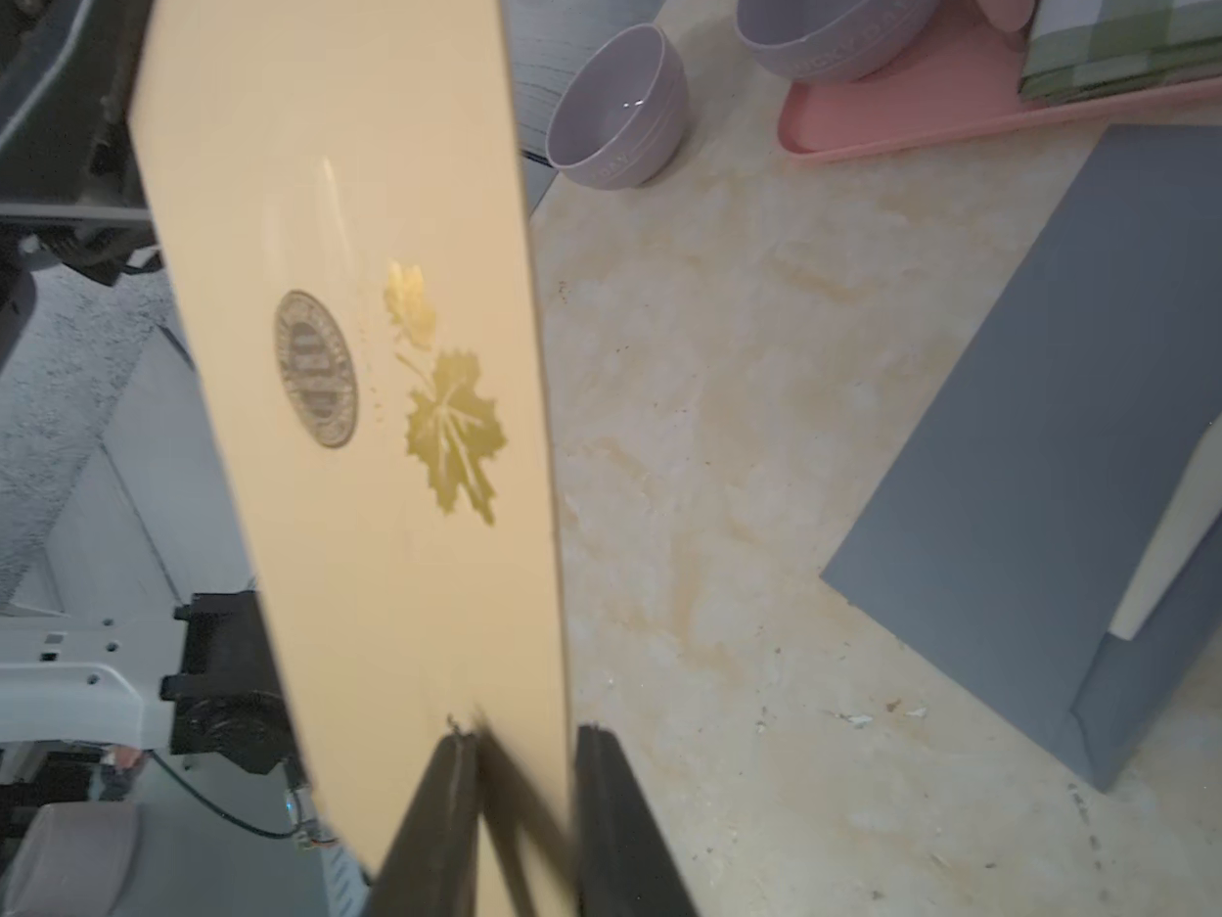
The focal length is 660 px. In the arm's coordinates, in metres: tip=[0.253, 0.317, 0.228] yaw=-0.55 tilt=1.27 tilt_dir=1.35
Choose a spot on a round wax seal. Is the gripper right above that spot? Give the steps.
Round wax seal: pixel (318, 367)
Spot straight below the gripper: (535, 748)
Error right in the image ~ -0.012 m
Error up in the image ~ 0.050 m
Image right, in the arm's axes = (cos(yaw), sin(yaw)) = (cos(-0.55), sin(-0.55)) = (0.853, -0.523)
Image up, in the arm's axes = (-sin(yaw), cos(yaw)) = (0.523, 0.853)
Move = error right * image right + error up * image up = -0.012 * (0.853, -0.523) + 0.050 * (0.523, 0.853) = (0.016, 0.049) m
Goal = tip + move = (0.253, 0.317) + (0.016, 0.049) = (0.269, 0.366) m
Length of the move = sqrt(0.016**2 + 0.049**2) = 0.052 m
Lined up (within 0.02 m)? 0.052 >= 0.02, so no
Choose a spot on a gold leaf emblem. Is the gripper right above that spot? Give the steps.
Gold leaf emblem: pixel (456, 431)
Spot straight below the gripper: (535, 748)
Error right in the image ~ 0.017 m, ignoring height (the point only appears left of the landing spot because of the viewpoint)
Error up in the image ~ 0.028 m
Image right, in the arm's axes = (cos(yaw), sin(yaw)) = (cos(-0.55), sin(-0.55)) = (0.853, -0.523)
Image up, in the arm's axes = (-sin(yaw), cos(yaw)) = (0.523, 0.853)
Move = error right * image right + error up * image up = 0.017 * (0.853, -0.523) + 0.028 * (0.523, 0.853) = (0.029, 0.015) m
Goal = tip + move = (0.253, 0.317) + (0.029, 0.015) = (0.282, 0.332) m
Length of the move = sqrt(0.029**2 + 0.015**2) = 0.033 m
Lined up (within 0.02 m)? 0.033 >= 0.02, so no
